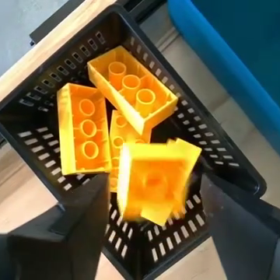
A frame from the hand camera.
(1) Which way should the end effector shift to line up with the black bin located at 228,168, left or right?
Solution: Right.
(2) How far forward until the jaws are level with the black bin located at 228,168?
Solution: 70 millimetres.
